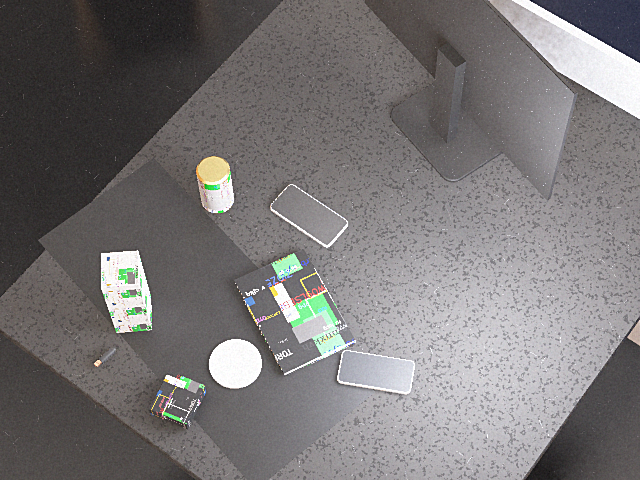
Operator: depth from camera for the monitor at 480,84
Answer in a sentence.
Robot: In camera coordinates, the monitor at 480,84 has a depth of 2.68 m.
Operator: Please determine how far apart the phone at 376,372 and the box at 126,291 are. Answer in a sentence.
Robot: The 3D distance between the phone at 376,372 and the box at 126,291 comes to 0.50 m.
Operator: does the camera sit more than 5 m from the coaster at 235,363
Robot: Nope
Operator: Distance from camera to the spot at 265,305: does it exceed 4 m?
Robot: Nope
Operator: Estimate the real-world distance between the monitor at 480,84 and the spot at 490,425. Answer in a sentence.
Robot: A straight line from the monitor at 480,84 to the spot at 490,425 would be 0.64 m long.
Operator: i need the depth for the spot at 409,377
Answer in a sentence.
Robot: The range from the camera to the spot at 409,377 is 2.66 m.
